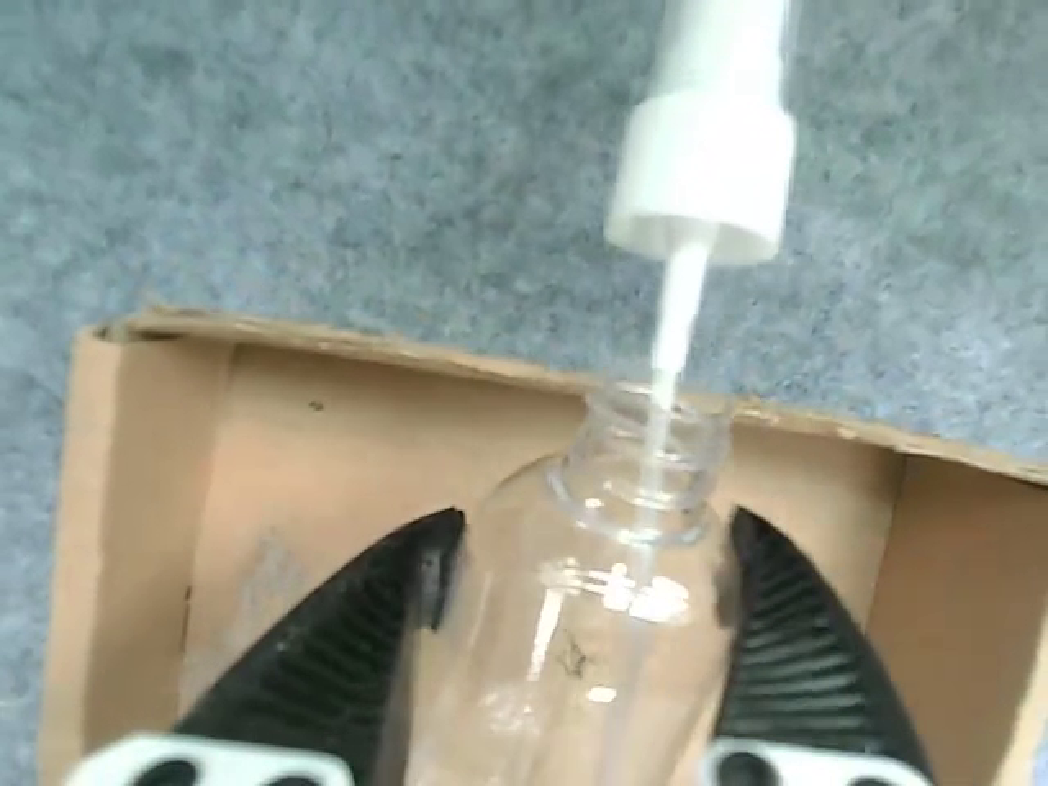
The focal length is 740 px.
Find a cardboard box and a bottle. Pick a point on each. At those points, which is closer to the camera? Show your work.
Cardboard box: pixel (241, 451), depth ≈ 13.7 cm
Bottle: pixel (587, 631), depth ≈ 9.7 cm
Depths: 9.7 < 13.7
Closer to the camera: bottle
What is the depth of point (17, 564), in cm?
13.7
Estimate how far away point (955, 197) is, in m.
0.150
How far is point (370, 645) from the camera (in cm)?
9.0
